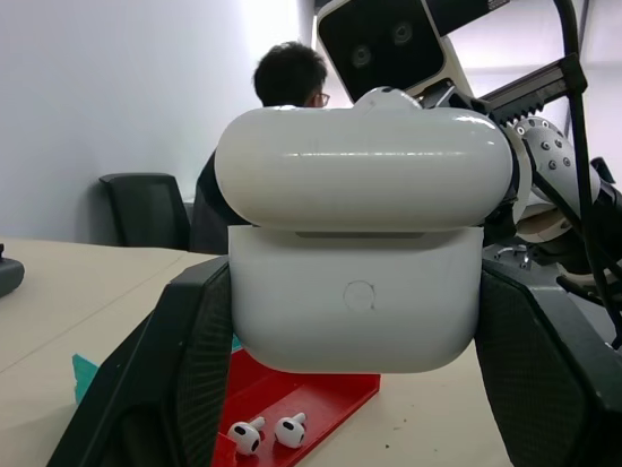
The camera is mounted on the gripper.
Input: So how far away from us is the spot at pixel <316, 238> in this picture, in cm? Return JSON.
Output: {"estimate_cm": 9}
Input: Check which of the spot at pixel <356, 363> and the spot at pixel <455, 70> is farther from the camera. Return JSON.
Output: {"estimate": "spot at pixel <455, 70>"}
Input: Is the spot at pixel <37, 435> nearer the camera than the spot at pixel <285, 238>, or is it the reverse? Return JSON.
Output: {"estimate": "spot at pixel <285, 238>"}
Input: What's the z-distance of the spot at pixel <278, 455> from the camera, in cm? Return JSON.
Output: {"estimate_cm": 26}
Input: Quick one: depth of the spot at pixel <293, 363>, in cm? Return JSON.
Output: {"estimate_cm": 9}
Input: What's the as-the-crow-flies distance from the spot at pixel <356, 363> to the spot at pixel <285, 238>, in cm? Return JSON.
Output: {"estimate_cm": 3}
